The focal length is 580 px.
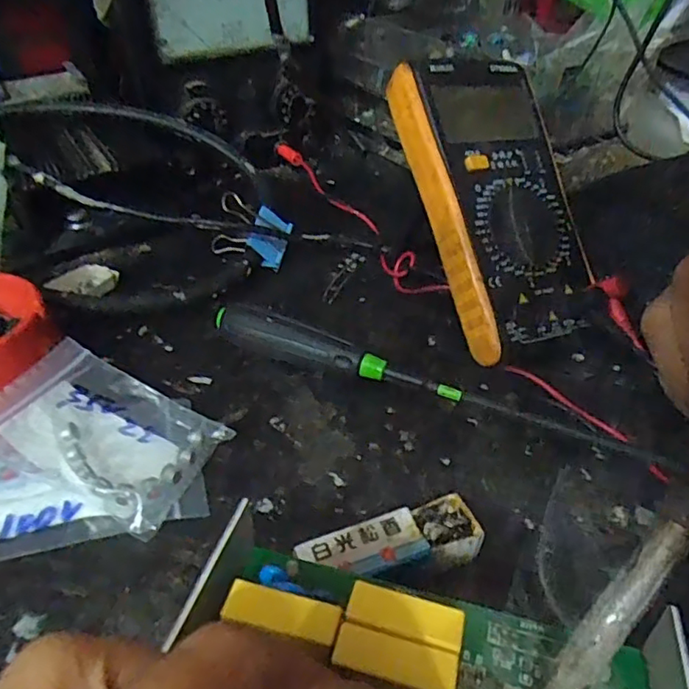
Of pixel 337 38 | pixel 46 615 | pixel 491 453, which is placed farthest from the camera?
pixel 337 38

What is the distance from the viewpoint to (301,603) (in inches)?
5.21

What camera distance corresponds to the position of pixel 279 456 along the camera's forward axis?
0.27m

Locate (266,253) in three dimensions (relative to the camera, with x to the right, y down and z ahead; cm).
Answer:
(-5.3, -6.1, 39.1)

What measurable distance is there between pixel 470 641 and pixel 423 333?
0.21 meters

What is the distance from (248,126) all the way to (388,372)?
300 millimetres

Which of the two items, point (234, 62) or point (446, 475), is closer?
point (446, 475)

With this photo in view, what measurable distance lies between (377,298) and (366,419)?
4.30 inches

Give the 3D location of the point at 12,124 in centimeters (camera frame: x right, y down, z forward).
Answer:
(-23.5, -15.5, 41.0)

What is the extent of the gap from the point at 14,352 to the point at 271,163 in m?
0.33

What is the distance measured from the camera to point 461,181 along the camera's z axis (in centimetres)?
30.0

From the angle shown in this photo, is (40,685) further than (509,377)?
No

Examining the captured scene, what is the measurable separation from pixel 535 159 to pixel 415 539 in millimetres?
222

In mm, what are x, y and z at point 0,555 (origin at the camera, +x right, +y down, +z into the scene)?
(-132, 81, 223)

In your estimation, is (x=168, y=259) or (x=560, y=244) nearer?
(x=560, y=244)

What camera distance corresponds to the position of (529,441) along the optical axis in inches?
10.81

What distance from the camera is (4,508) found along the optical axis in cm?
23.7

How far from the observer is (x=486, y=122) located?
45.4 centimetres

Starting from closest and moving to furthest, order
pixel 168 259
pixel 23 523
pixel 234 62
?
1. pixel 23 523
2. pixel 168 259
3. pixel 234 62

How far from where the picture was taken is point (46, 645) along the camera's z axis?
0.298 feet

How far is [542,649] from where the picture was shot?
145 mm

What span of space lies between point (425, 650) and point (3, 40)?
561mm

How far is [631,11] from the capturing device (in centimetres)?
41.7
